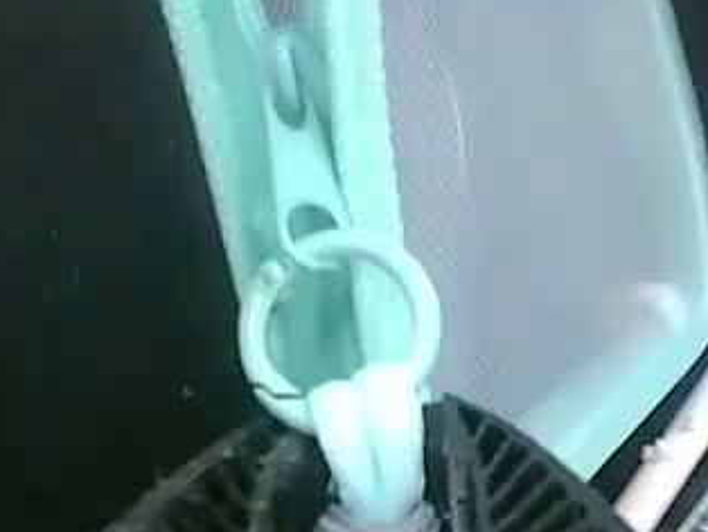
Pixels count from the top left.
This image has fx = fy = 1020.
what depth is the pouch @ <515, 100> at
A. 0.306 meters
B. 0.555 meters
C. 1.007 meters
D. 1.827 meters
A
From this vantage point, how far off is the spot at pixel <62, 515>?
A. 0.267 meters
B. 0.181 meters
A
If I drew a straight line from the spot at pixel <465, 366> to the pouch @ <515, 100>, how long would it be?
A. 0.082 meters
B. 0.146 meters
A
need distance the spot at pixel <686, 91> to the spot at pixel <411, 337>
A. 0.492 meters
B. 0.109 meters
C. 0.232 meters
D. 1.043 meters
C
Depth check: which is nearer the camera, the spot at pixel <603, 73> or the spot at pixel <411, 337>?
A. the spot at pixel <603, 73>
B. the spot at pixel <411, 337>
B
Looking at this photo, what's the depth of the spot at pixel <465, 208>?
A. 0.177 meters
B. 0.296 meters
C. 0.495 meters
B
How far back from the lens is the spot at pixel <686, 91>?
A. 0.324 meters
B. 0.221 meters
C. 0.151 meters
A
